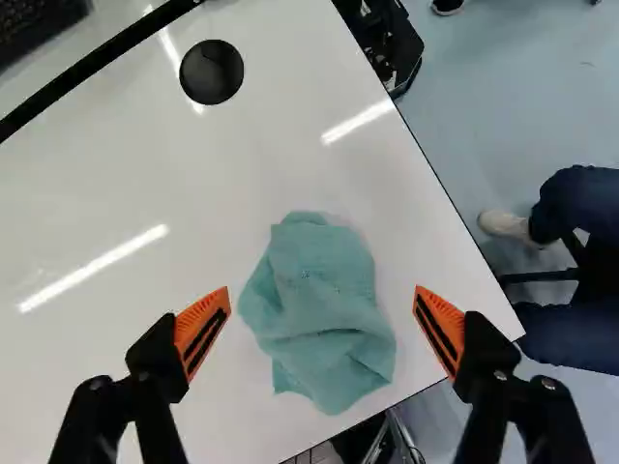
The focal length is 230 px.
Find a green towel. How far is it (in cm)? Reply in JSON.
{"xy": [323, 319], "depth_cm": 23.4}
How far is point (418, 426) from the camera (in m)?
1.024
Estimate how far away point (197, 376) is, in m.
0.309
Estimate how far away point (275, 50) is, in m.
0.307
